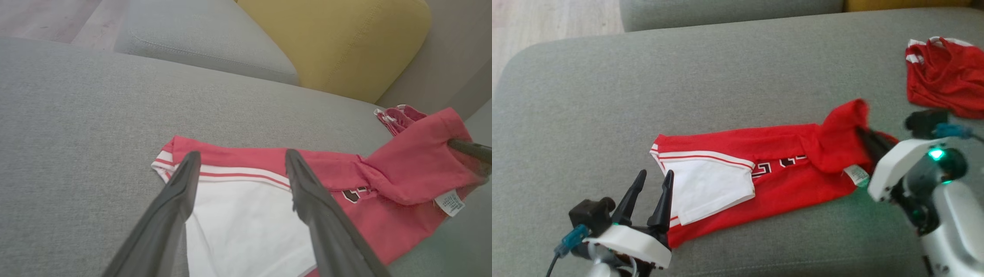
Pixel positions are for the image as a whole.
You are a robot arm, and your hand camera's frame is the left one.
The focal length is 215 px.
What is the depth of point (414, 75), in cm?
72.4
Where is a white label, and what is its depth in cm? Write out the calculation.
Pixel: (449, 202)
Opposite edges: (441, 209), (459, 196)
Size in pixels = √((459 - 441)² + (209 - 196)²) = 22 px
Actual size ≈ 2.5 cm
Depth = focal length × actual size / size in pixels = 215 × 2.5 / 22 = 24.4 cm
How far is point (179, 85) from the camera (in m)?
0.334
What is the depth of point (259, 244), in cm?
17.7
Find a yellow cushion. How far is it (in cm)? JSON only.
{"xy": [333, 27], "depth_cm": 67.3}
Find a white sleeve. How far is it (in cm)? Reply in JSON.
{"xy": [246, 229], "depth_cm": 18.4}
